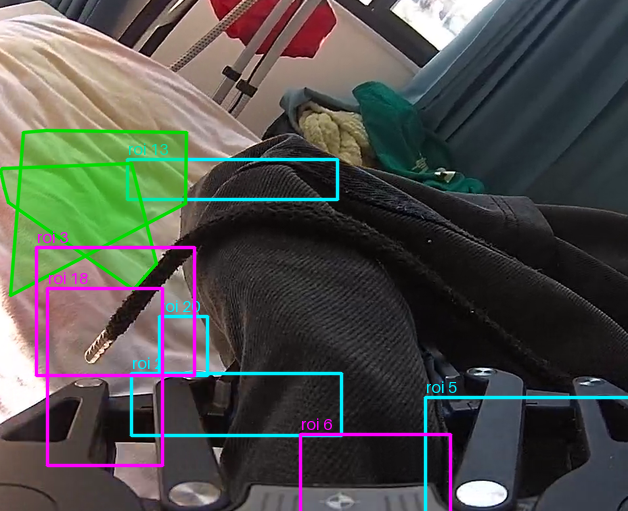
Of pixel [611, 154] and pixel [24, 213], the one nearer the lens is pixel [24, 213].
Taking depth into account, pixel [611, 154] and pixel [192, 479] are 2.231 meters apart.
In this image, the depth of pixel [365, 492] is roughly 0.062 meters.
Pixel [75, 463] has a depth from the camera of 0.066 meters.
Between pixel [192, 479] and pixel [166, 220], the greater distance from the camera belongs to pixel [166, 220].
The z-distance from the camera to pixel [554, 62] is 1.623 meters.
